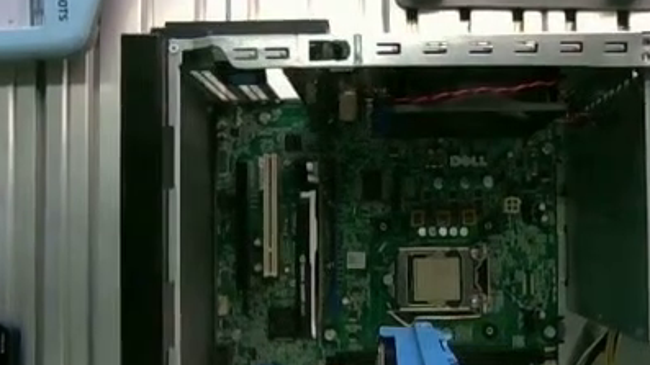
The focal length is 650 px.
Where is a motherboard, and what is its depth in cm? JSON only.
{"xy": [357, 229], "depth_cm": 46.1}
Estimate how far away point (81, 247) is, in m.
0.475
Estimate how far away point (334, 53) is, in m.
0.308
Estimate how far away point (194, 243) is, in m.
0.372
